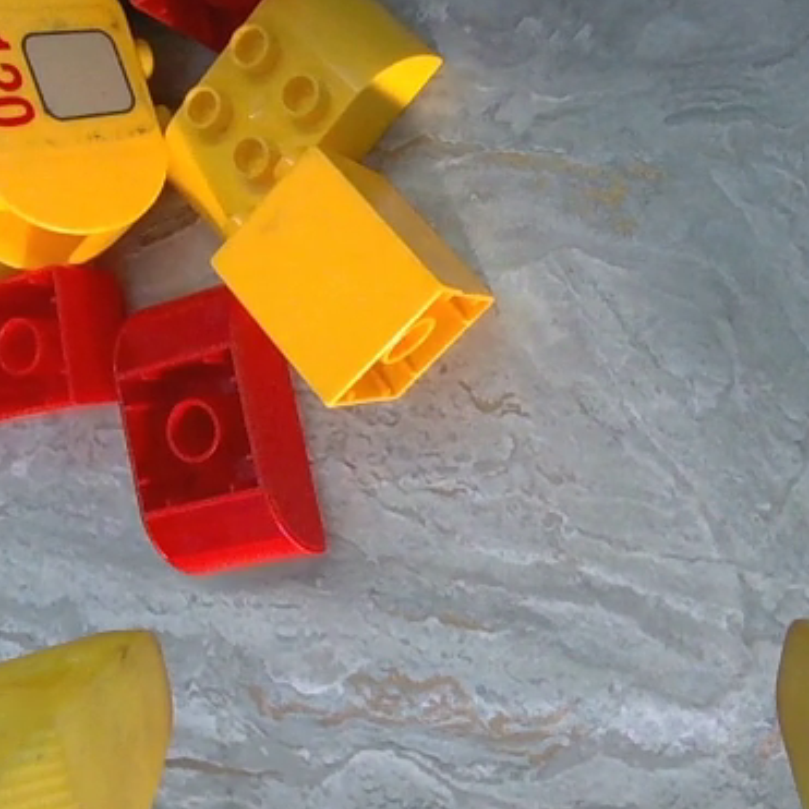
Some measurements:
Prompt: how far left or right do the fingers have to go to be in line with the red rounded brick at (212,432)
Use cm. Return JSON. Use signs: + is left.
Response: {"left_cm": 5.3}

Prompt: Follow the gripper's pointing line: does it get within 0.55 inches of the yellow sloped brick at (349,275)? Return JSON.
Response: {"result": false}

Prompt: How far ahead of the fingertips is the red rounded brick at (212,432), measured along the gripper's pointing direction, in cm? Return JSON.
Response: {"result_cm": 8.4}

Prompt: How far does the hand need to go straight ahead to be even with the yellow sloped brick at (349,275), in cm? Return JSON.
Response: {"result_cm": 7.5}

